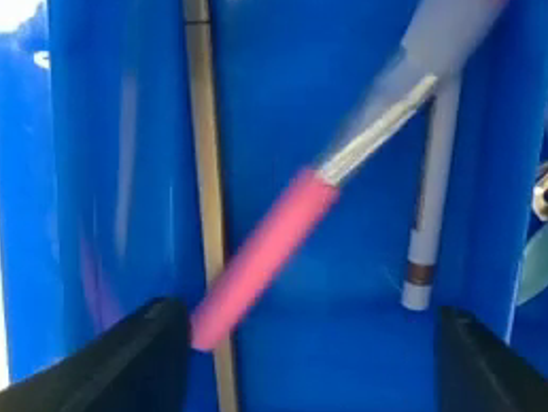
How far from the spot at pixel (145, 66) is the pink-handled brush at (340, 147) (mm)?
46
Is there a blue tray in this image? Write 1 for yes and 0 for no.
1
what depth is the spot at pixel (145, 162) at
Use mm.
192
